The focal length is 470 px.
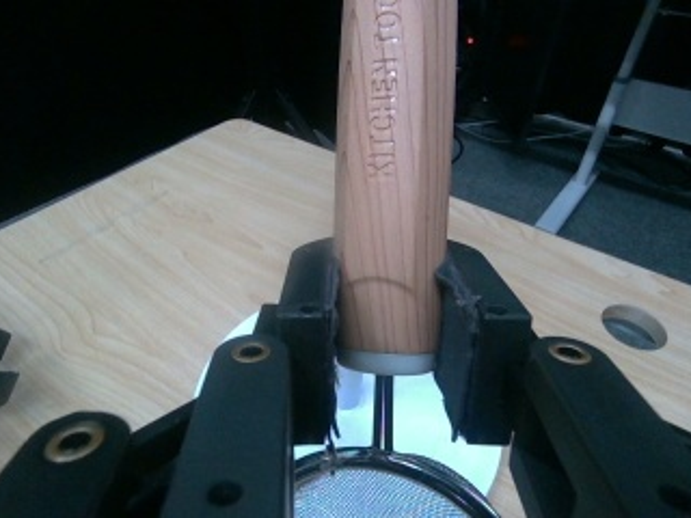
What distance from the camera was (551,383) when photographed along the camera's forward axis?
6.4cm

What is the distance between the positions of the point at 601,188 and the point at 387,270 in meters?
1.711

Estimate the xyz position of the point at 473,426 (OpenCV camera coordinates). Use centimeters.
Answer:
(2.2, 2.9, 8.0)

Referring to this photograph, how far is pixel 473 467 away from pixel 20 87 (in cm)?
129.9

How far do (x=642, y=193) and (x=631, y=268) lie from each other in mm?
1322

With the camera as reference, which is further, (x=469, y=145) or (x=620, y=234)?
(x=469, y=145)

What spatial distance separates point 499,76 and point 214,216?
160.4 cm

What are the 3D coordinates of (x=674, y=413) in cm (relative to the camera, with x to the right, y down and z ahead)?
(23.2, 10.9, 33.4)

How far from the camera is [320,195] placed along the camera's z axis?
0.530 m

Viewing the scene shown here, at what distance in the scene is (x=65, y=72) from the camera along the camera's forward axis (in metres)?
1.174

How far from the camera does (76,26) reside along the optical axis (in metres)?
1.145

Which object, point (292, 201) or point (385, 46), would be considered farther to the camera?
point (292, 201)

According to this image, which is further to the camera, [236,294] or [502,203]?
[502,203]

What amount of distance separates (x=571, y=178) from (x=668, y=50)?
442 mm

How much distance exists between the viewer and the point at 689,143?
52.00 inches

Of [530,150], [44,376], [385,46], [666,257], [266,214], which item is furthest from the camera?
[530,150]

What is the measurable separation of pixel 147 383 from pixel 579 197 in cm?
145.5

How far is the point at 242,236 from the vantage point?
472 millimetres

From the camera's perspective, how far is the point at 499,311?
7.7cm

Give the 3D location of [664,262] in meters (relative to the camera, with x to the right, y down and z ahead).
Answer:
(0.870, 0.009, 1.293)

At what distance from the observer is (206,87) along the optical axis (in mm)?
1593

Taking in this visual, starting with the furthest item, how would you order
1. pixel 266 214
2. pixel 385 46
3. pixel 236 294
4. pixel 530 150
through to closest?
pixel 530 150 → pixel 266 214 → pixel 236 294 → pixel 385 46

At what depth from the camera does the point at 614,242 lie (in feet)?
4.437
